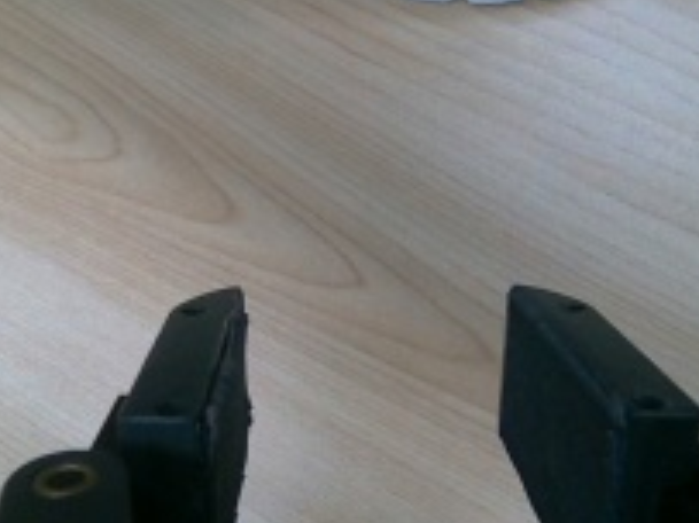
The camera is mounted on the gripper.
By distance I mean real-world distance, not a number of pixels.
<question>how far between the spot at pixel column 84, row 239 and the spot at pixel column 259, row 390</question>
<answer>Estimated: 0.065 m.</answer>
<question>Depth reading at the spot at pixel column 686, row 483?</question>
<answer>0.073 m.</answer>
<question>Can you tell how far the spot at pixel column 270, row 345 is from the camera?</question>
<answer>About 0.202 m from the camera.</answer>
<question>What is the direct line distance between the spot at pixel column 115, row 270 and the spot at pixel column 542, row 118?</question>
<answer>Looks like 0.124 m.</answer>
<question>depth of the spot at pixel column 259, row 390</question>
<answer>It's about 0.200 m away.</answer>
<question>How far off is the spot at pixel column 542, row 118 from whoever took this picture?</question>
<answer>About 0.207 m from the camera.</answer>
